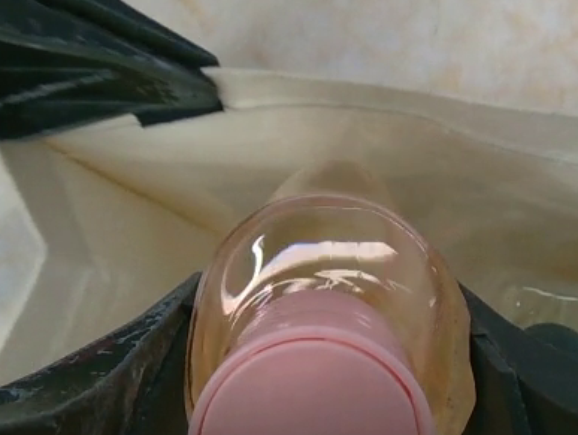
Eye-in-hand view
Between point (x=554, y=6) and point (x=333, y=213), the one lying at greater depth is point (x=554, y=6).
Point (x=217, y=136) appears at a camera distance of 24.7 cm.
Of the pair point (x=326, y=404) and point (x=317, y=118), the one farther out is point (x=317, y=118).
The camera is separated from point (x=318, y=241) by 11.0 cm.
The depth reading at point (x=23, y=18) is 16.9 cm.
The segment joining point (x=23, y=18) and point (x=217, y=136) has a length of 9.3 cm.
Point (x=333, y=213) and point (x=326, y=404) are 4.7 cm apart.
